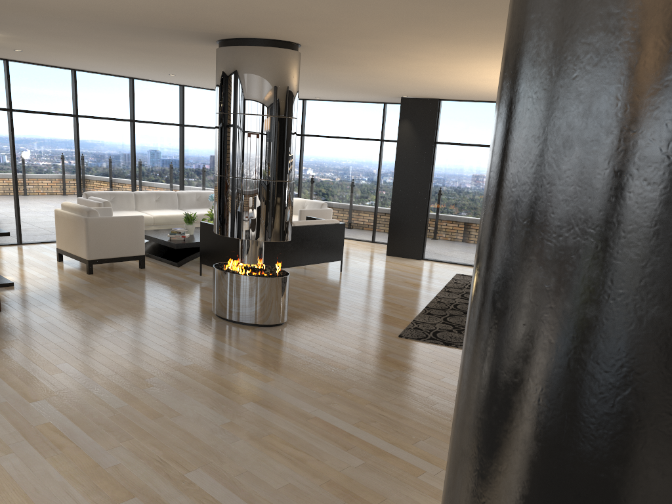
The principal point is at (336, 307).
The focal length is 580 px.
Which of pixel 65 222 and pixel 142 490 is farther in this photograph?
pixel 65 222

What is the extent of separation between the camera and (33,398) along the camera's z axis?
13.3 feet

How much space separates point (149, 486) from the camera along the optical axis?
3.14 m

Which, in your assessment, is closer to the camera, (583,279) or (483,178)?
(583,279)

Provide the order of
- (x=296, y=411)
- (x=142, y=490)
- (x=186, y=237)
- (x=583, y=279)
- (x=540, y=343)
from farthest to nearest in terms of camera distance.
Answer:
1. (x=186, y=237)
2. (x=296, y=411)
3. (x=142, y=490)
4. (x=540, y=343)
5. (x=583, y=279)

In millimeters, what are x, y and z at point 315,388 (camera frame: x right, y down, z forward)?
(-163, 640, 4557)

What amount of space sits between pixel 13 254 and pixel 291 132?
17.3 feet

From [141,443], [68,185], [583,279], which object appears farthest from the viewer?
[68,185]

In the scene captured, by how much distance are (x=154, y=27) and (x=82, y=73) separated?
5051 mm

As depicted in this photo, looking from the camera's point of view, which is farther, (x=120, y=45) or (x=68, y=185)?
(x=68, y=185)

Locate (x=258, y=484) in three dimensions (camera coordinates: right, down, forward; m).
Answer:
(-0.43, 0.99, 3.23)

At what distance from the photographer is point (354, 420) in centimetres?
407

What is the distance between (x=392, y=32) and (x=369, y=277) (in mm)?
4471

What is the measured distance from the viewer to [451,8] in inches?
145

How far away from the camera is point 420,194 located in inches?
397

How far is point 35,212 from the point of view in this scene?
9288mm

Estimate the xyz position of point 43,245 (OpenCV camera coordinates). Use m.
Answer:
(-4.68, -1.00, 9.28)

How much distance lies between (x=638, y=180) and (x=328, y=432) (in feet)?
10.6

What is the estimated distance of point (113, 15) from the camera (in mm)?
4683

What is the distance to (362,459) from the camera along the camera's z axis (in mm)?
3566

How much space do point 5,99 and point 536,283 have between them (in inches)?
384

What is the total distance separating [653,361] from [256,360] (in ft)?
14.3

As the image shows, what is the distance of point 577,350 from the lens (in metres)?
0.93
